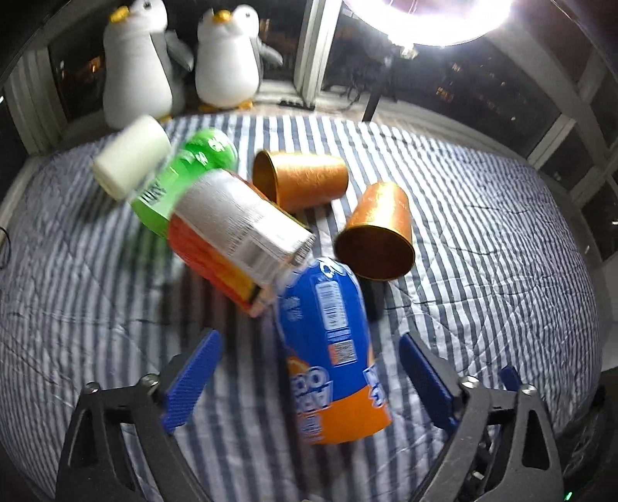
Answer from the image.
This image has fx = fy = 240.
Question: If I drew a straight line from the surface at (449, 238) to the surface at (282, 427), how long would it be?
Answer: It's about 29.8 centimeters.

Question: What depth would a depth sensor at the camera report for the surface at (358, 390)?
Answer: The camera is 13.0 centimeters from the surface at (358, 390).

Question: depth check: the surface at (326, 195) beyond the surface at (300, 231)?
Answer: yes

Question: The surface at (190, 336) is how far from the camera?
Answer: Looks like 18.2 centimeters.

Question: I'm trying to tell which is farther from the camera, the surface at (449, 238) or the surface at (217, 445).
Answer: The surface at (449, 238) is the farther one.

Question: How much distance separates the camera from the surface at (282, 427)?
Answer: About 16.1 centimeters.

